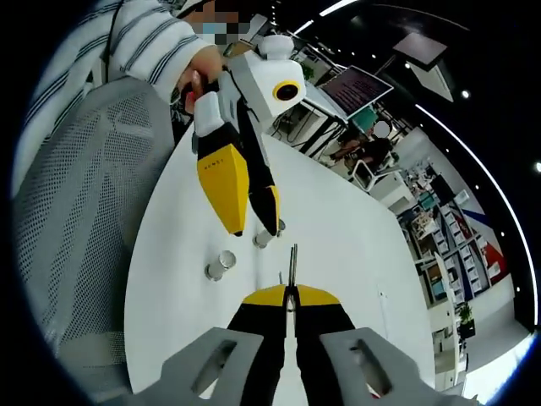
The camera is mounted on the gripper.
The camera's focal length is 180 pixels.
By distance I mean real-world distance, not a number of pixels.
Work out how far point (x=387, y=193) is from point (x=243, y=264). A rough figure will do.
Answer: Straight line: 350 cm.
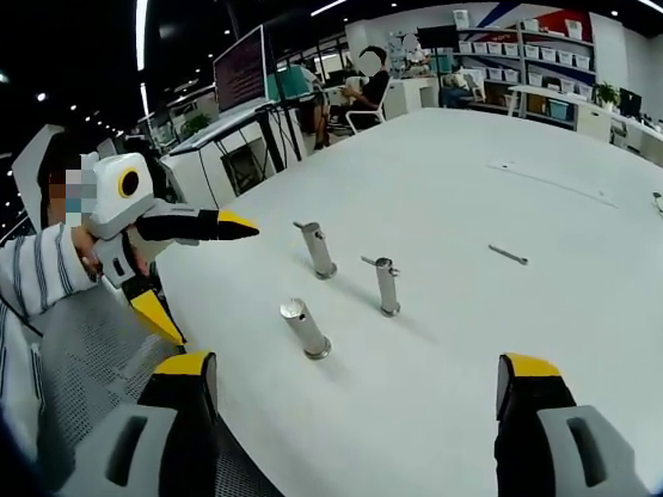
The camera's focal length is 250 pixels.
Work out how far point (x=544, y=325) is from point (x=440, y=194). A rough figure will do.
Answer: Straight line: 26 cm.
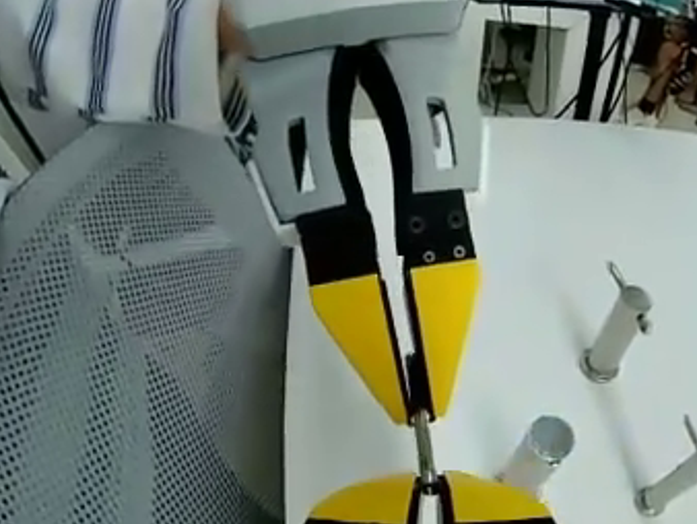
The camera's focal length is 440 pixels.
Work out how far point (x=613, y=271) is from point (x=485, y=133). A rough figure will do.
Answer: Straight line: 30 cm.
